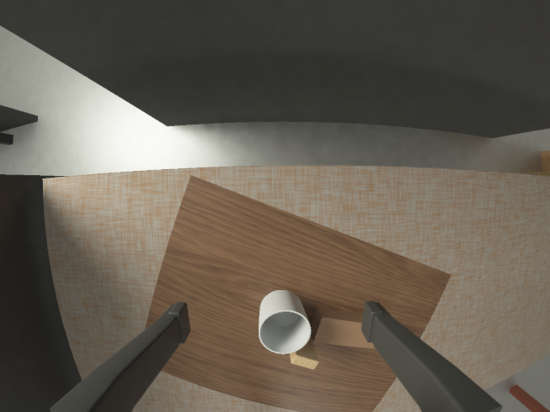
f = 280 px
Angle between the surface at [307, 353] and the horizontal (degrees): 90
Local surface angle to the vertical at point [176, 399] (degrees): 90
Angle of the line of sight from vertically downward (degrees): 5
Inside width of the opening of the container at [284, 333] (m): 0.071
